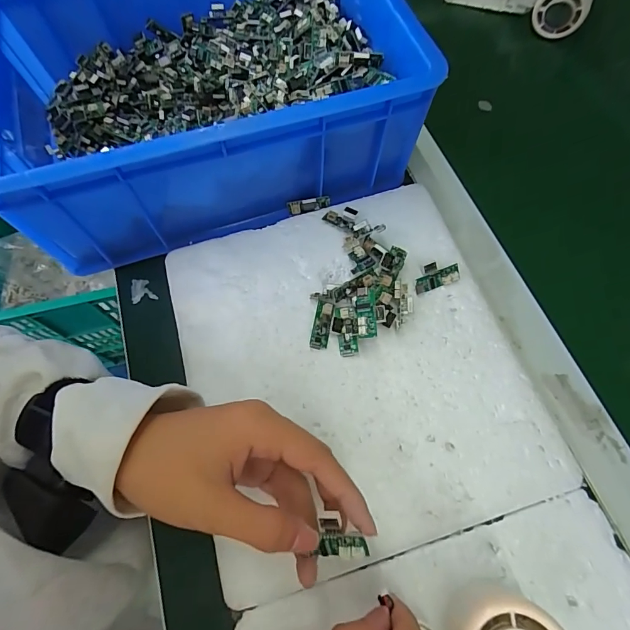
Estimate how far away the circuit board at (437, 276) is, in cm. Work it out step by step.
Opposite edges: (414, 285), (459, 269)
True size ~ 3.9 cm
Size in the image = sqrt((459 - 414)**2 + (285 - 269)**2) = 48 px
Focal length ~ 400 px
Distance = focal length * true size / size in the image = 400 * 3.9 / 48 = 32.5 cm
